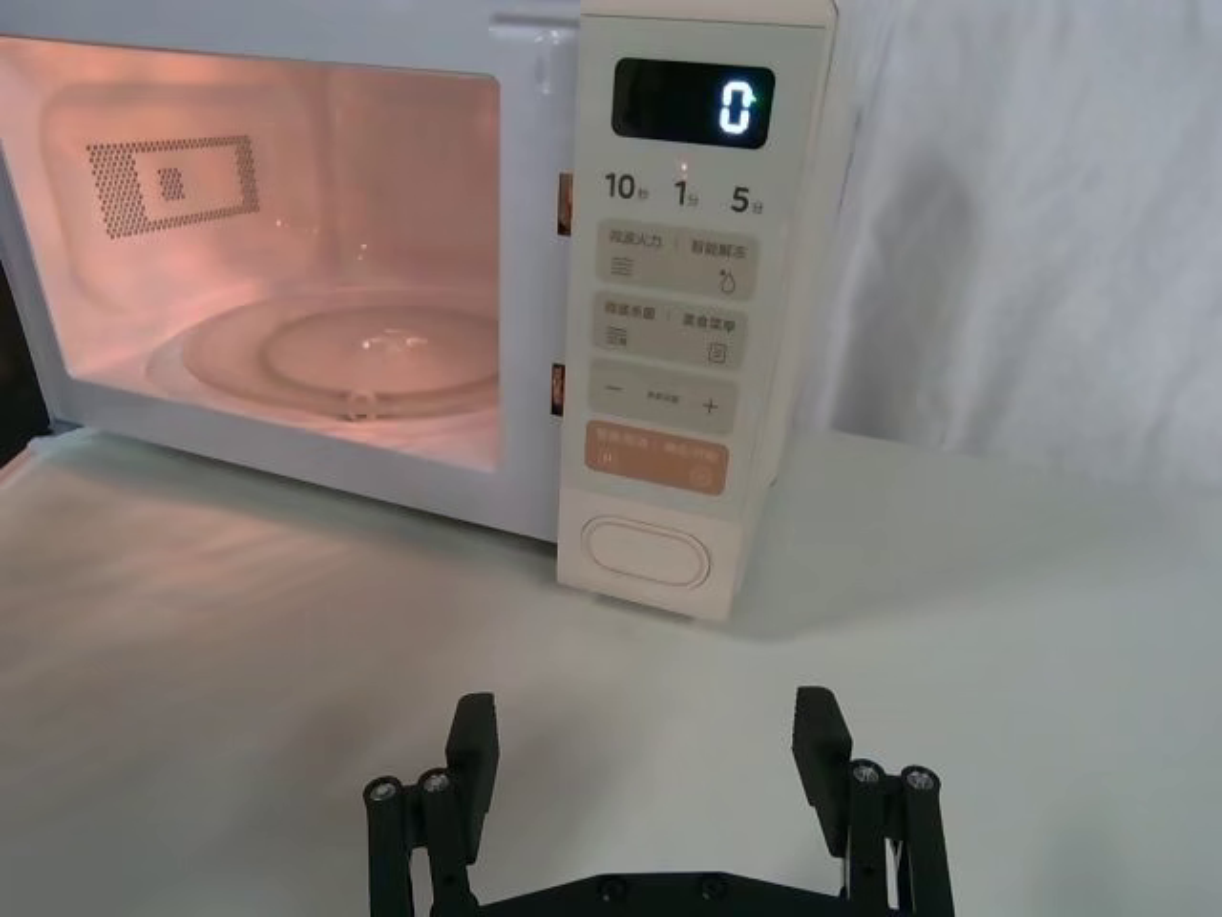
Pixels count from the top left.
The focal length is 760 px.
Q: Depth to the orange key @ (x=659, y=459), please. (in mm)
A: about 301 millimetres
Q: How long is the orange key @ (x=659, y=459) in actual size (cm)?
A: about 5.8 centimetres
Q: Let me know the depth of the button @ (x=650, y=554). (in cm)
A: about 32.3 centimetres
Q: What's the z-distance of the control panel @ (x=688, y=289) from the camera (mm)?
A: about 268 millimetres
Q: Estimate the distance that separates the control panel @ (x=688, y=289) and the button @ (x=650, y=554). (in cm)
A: about 11.5 centimetres
